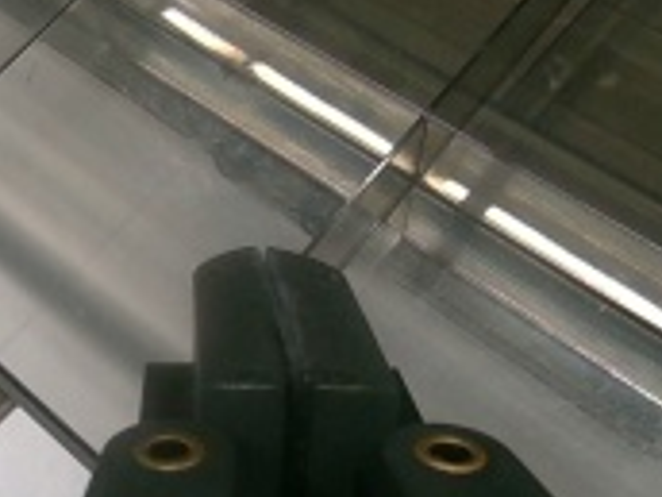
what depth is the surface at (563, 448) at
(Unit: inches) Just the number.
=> 7.4
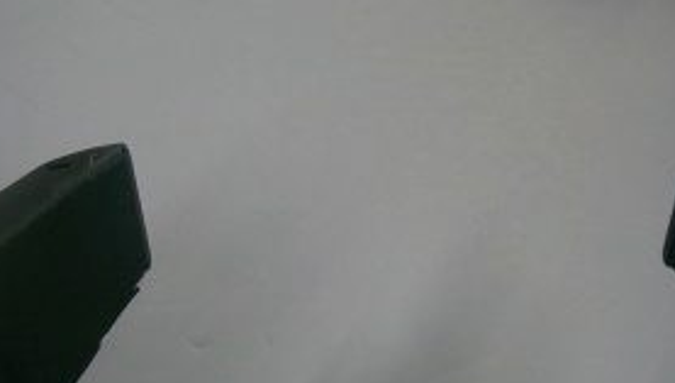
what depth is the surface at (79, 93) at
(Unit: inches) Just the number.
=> 7.9
